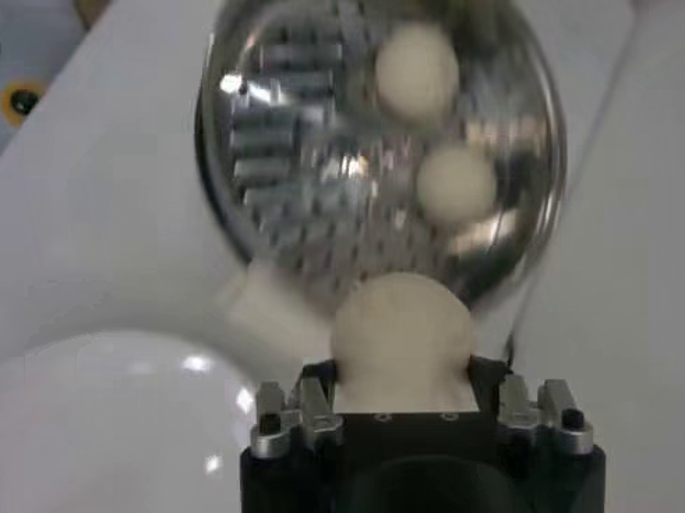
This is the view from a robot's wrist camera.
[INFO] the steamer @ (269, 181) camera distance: 15 in.
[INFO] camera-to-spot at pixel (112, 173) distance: 19 in.
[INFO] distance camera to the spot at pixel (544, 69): 15 in.
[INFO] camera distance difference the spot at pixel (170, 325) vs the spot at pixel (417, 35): 4 in.
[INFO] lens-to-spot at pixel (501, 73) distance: 16 in.
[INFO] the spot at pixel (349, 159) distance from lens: 16 in.
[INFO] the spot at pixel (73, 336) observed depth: 18 in.
